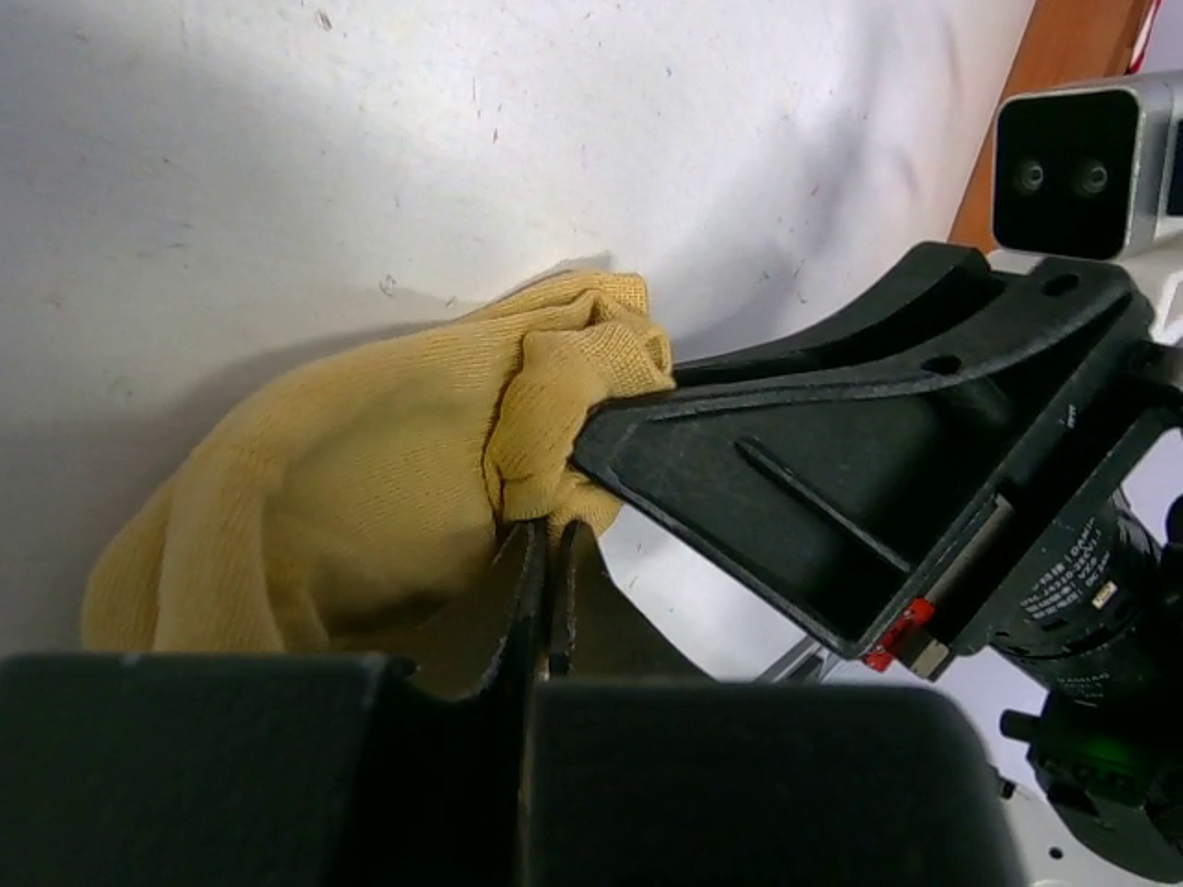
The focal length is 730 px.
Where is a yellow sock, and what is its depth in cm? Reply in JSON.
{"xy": [335, 488], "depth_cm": 11.3}
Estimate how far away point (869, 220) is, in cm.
30.6
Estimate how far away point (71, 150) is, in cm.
7.3
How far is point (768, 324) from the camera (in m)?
0.251
